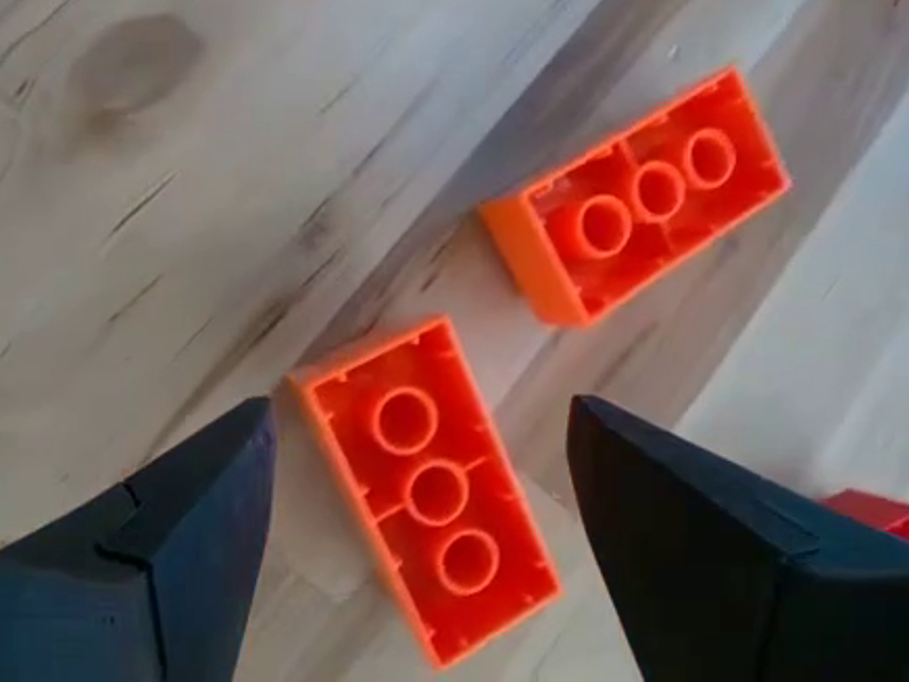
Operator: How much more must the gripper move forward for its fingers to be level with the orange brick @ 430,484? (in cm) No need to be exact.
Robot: 2 cm
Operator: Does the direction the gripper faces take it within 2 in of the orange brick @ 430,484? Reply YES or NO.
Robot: YES
